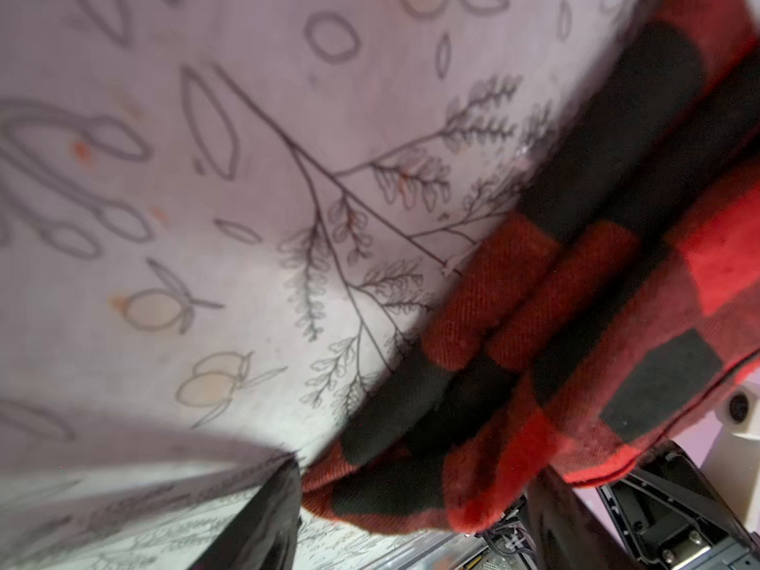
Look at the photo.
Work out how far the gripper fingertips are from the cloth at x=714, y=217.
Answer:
about 9 centimetres
